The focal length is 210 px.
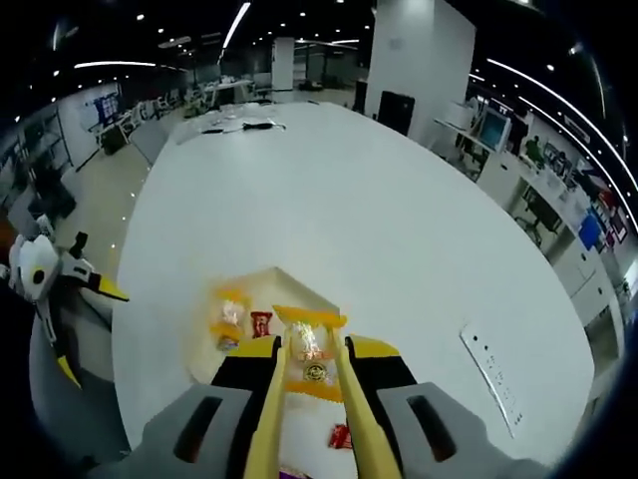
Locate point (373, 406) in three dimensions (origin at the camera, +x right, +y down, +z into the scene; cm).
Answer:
(2.0, 5.5, 5.4)

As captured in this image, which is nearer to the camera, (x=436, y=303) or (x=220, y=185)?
(x=436, y=303)

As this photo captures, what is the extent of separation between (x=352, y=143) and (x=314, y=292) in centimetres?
68.4

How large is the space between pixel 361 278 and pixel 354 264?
3.0 cm

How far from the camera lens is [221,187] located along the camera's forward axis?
0.51 meters

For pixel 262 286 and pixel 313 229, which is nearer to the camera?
pixel 262 286

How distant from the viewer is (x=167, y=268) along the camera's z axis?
327mm

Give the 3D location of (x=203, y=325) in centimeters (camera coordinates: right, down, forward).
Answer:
(-15.6, 11.4, 25.1)

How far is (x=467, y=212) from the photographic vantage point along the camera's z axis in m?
0.51

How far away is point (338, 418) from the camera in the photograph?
0.20m

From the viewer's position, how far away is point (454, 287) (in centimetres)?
33.7

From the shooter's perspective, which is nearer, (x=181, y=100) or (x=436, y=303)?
(x=436, y=303)

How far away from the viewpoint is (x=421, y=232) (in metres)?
0.43

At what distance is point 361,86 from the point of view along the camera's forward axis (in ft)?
8.43

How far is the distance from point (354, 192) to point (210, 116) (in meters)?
1.09

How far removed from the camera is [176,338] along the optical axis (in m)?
0.25

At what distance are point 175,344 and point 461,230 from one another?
655mm

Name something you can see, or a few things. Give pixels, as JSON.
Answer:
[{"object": "long white strip", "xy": [490, 371]}]
